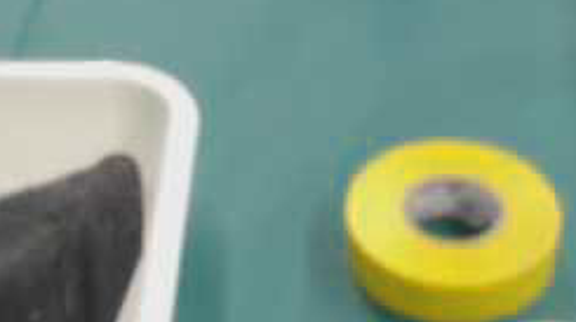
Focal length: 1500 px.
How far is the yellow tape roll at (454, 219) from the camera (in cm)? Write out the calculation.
Actual span ≈ 7.2 cm
Opposite edges: (349, 232), (560, 232)
Span in pixels = 560 - 349 = 211 px
Distance = focal length * actual span / span in pixels = 1500 * 7.2 / 211 = 51.2 cm
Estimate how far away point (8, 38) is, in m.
0.618
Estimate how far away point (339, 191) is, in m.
0.552
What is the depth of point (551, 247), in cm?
50.6
